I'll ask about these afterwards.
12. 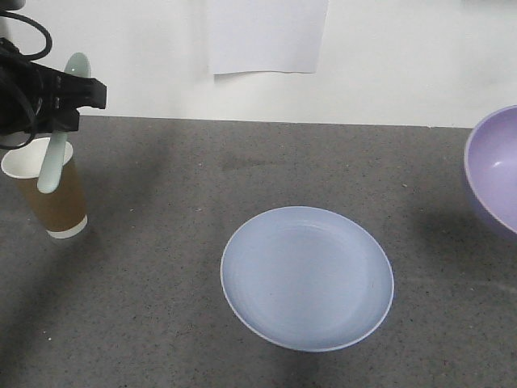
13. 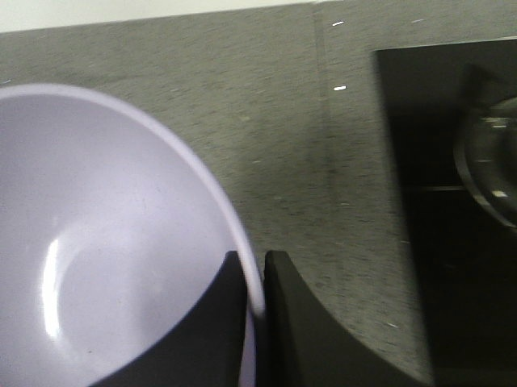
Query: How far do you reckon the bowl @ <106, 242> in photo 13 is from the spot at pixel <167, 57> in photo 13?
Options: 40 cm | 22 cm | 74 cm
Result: 40 cm
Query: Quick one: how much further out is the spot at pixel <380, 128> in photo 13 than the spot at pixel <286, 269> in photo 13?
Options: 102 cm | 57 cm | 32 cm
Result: 32 cm
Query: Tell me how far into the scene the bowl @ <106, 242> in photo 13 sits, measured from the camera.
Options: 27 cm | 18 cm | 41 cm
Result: 18 cm
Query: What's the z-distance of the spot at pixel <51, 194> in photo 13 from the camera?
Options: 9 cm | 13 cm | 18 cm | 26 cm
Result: 18 cm
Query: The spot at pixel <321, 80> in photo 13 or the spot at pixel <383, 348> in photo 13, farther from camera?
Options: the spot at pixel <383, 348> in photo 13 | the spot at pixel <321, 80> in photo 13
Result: the spot at pixel <321, 80> in photo 13
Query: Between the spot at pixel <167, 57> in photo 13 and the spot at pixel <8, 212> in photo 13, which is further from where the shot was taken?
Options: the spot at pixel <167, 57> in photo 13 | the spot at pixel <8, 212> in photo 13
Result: the spot at pixel <167, 57> in photo 13
